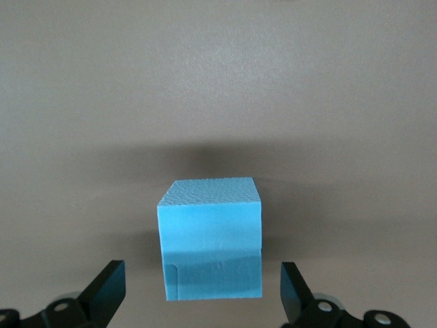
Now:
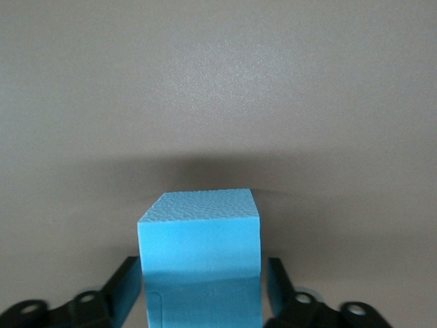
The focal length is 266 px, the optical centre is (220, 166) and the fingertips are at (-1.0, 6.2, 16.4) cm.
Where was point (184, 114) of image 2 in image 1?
[194, 110]
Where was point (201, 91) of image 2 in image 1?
[209, 89]
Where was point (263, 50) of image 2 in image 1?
[265, 52]
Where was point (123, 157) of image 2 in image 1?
[138, 148]
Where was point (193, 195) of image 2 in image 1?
[202, 183]
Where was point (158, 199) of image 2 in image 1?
[171, 186]
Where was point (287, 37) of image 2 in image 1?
[288, 41]
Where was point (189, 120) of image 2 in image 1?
[198, 115]
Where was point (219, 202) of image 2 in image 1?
[225, 189]
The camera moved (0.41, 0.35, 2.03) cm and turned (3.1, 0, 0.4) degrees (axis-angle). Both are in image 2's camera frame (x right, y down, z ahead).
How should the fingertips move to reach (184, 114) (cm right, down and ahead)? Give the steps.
In image 1: (194, 110)
Lens distortion: small
Corrected for the turn = (194, 110) rotated by (-3.1, 0, -0.4) degrees = (194, 125)
Shift in y = 125 - 114 = 11 px
Pixels from centre = 125 - 166 = -41 px
Depth = (focal length * move down - pixels from centre * move ahead) / shift = (266 * 0.35 - (-41) * 2.03) / 11 = (93.1 - (-83.23)) / 11 = 176.33 / 11 = 16.0 cm
Right of the camera = (x - centre x) * depth / focal length = (184 - 220) * 16.0 / 266 = -2.2 cm
Down from the camera = (y - centre y) * depth / focal length = (114 - 166) * 16.0 / 266 = -3.1 cm
Offset = (right, down, depth) - fingertips = (-2.2, -3.1, 16.0) - (-1.0, 6.2, 16.4) = (-1.2, -9.3, -0.4) cm
Would closing now pinch that exact spot? no
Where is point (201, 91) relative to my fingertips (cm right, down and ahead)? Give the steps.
In image 1: (209, 89)
Lens distortion: small
Corrected for the turn = (209, 89) rotated by (-3.1, 0, -0.4) degrees = (209, 104)
Shift in y = 104 - 91 = 13 px
Pixels from centre = 104 - 166 = -62 px
Depth = (focal length * move down - pixels from centre * move ahead) / shift = (266 * 0.35 - (-62) * 2.03) / 13 = (93.1 - (-125.86)) / 13 = 218.96 / 13 = 16.8 cm
Right of the camera = (x - centre x) * depth / focal length = (201 - 220) * 16.8 / 266 = -1.2 cm
Down from the camera = (y - centre y) * depth / focal length = (91 - 166) * 16.8 / 266 = -4.7 cm
Offset = (right, down, depth) - fingertips = (-1.2, -4.7, 16.8) - (-1.0, 6.2, 16.4) = (-0.2, -10.9, 0.4) cm
Would closing now pinch that exact spot? no
